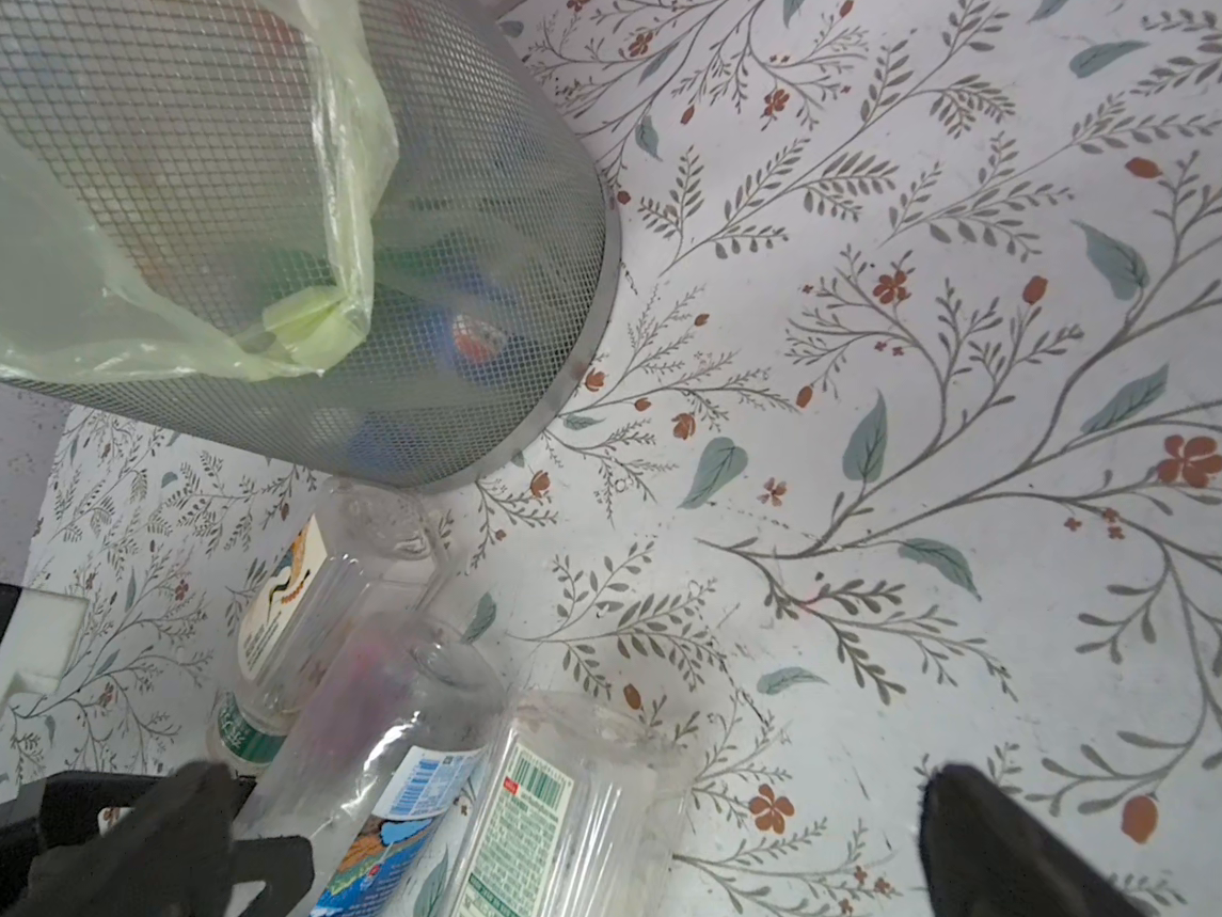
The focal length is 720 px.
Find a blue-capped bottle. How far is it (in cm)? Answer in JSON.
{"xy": [386, 746], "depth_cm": 27.8}
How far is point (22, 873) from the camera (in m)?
0.236
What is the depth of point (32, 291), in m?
0.175
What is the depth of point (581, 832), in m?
0.216
